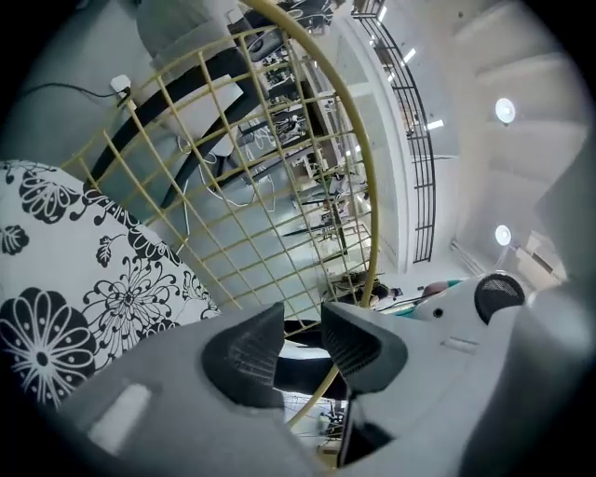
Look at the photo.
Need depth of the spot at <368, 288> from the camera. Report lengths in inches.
8.7 inches, roughly.
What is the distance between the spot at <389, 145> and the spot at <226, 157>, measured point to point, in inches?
The distance is about 132.2 inches.
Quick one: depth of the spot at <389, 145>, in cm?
Somewhere near 250.6 centimetres.
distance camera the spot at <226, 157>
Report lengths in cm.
83.4 centimetres.
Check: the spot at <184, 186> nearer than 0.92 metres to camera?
yes
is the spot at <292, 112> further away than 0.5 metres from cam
yes
